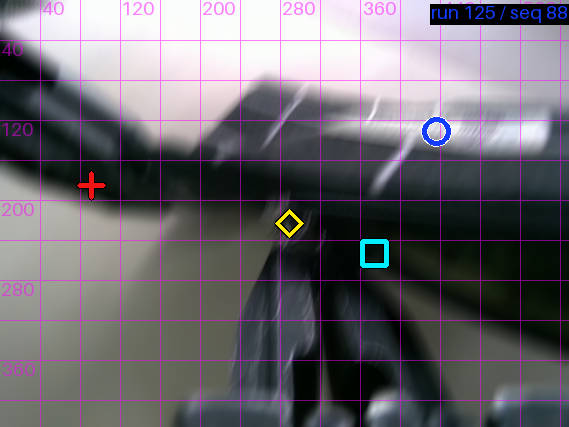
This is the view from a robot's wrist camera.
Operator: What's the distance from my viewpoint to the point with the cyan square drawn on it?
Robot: 7.3 cm.
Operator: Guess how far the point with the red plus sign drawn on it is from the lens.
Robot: 10.6 cm.
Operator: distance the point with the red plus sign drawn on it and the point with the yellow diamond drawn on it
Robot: 6.6 cm.
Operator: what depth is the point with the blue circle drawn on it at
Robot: 8.6 cm.
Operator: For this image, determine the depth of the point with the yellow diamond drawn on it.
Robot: 8.1 cm.
